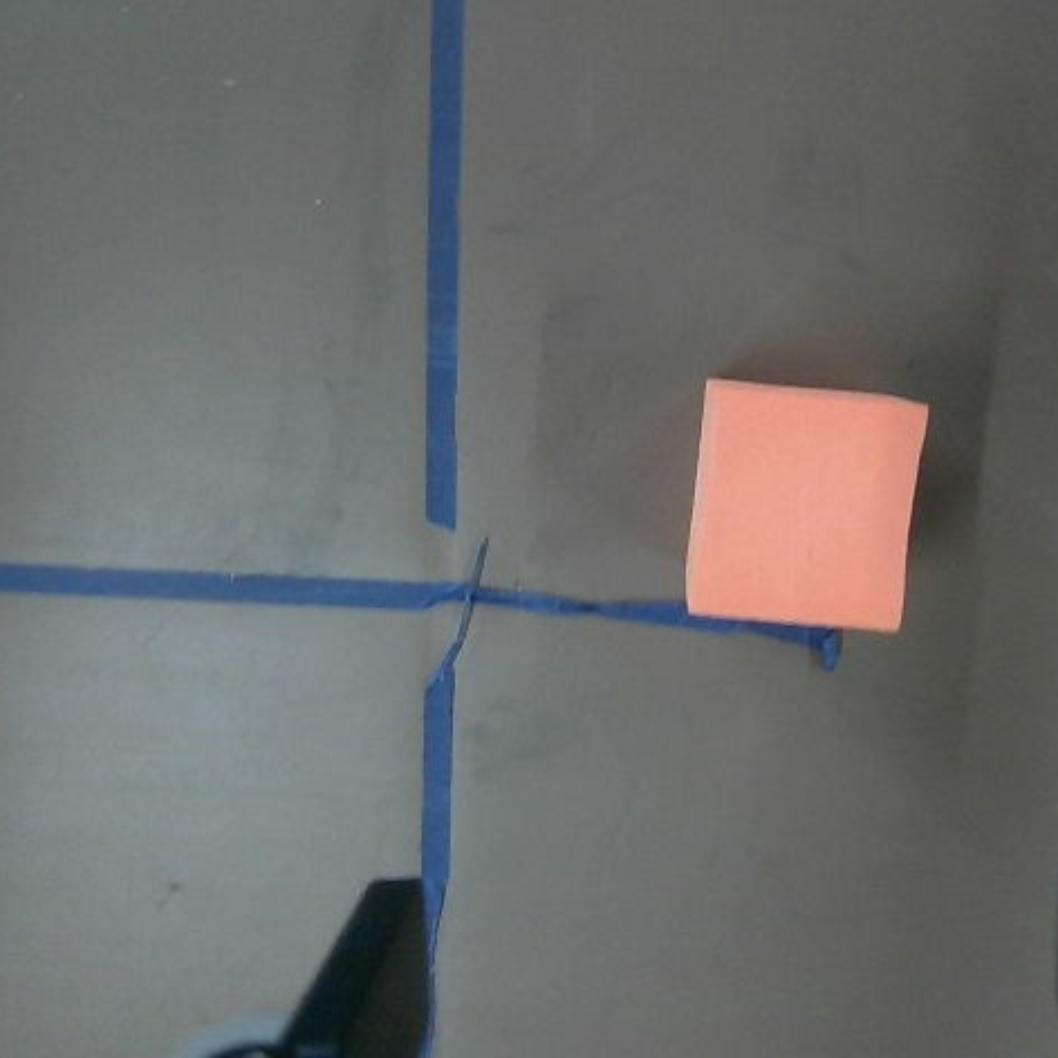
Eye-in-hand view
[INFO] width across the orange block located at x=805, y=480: 2.3 in
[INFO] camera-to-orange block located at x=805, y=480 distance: 11.1 in
